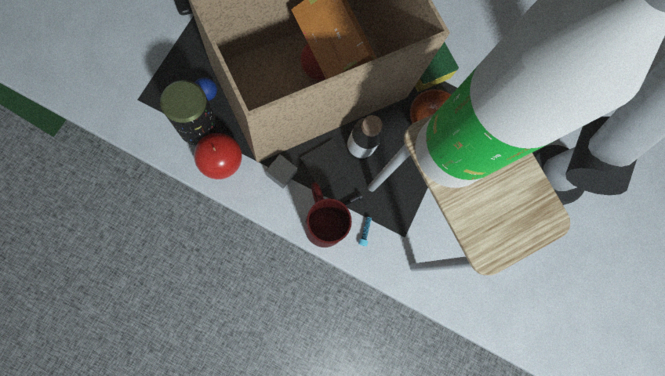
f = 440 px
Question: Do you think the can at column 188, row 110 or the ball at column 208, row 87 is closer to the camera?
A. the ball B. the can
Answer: B. the can

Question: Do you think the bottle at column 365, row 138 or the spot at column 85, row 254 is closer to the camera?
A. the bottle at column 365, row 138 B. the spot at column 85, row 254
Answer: A. the bottle at column 365, row 138

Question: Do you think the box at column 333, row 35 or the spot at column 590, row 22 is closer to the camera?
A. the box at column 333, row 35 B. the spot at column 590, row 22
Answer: B. the spot at column 590, row 22

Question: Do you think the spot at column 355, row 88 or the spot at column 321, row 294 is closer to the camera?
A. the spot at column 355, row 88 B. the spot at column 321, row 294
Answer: A. the spot at column 355, row 88

